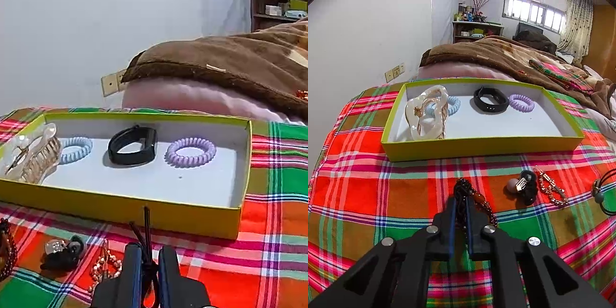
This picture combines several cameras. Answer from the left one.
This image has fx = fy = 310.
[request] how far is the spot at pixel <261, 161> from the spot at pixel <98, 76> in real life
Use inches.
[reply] 43 inches
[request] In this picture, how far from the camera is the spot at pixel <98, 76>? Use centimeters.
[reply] 130 centimeters
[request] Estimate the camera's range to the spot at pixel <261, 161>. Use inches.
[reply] 12 inches
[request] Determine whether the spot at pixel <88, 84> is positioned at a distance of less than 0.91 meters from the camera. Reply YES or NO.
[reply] NO
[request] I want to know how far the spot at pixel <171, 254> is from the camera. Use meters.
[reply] 0.11 meters
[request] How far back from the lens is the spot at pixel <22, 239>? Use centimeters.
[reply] 25 centimeters
